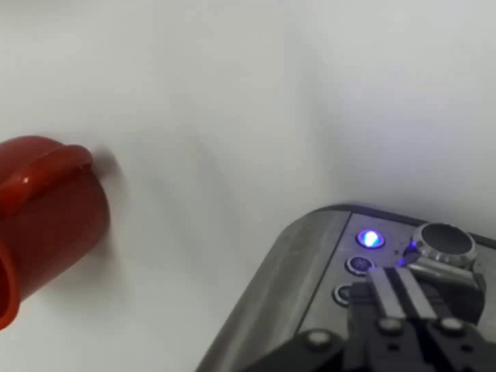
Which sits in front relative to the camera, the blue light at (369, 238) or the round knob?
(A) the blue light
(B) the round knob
B
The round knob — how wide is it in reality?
2.3 centimeters
